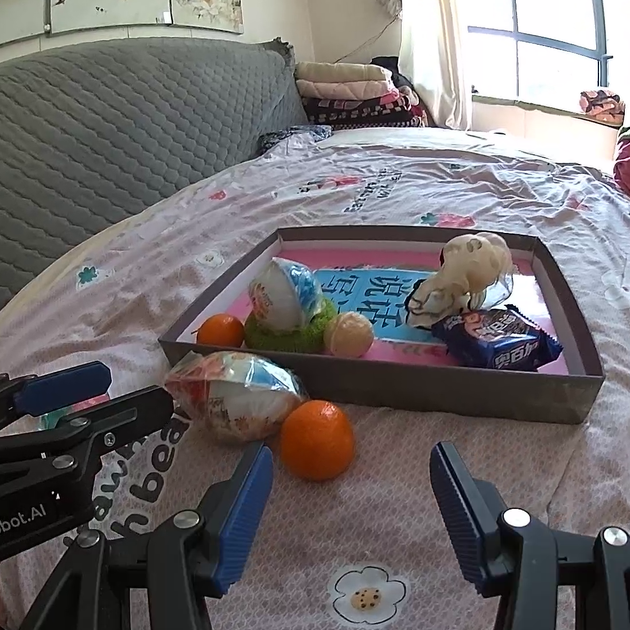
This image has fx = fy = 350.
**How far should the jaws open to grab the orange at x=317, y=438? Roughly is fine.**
Probably around 4cm.

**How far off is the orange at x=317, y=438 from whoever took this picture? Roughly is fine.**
Estimated at 16cm.

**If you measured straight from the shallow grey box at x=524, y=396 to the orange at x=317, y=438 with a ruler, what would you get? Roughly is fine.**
~12cm

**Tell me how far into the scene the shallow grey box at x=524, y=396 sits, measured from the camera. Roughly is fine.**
That's 18cm.

